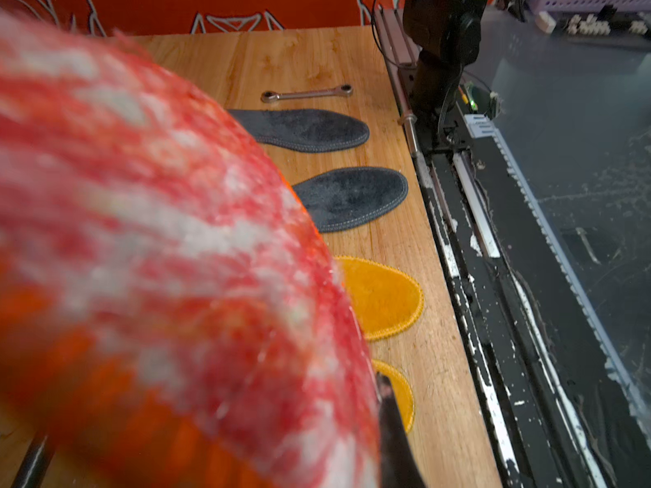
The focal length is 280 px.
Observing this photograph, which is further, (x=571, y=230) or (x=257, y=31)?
(x=257, y=31)

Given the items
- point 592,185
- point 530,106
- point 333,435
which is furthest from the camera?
point 530,106

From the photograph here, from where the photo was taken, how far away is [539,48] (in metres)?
0.46

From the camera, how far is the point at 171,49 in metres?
0.52

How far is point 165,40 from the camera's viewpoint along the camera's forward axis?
0.54 meters

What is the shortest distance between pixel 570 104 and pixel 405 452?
53.9cm

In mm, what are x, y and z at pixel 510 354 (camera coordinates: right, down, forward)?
(165, 92, 234)

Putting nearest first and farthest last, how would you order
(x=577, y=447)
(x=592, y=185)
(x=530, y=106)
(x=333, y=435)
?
(x=333, y=435), (x=577, y=447), (x=592, y=185), (x=530, y=106)

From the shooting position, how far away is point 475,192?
0.32 meters

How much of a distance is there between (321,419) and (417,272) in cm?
23.2

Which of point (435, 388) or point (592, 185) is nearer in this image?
point (435, 388)

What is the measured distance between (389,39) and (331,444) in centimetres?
59.7

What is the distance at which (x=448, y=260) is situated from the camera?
283 mm

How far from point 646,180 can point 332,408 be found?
1.582 ft

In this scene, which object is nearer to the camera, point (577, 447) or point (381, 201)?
point (577, 447)

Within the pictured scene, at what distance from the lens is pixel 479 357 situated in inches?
9.25

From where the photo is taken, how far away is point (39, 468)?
0.753ft

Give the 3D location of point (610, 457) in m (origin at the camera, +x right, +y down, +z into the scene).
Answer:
(0.215, 0.151, 0.191)

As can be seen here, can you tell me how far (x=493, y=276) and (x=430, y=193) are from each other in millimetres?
116

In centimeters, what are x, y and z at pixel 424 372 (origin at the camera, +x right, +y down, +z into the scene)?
(8.6, 10.2, 23.2)

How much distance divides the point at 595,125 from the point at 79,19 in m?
0.94

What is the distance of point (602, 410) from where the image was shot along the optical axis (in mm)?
205

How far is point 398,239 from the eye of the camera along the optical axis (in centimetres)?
29.6
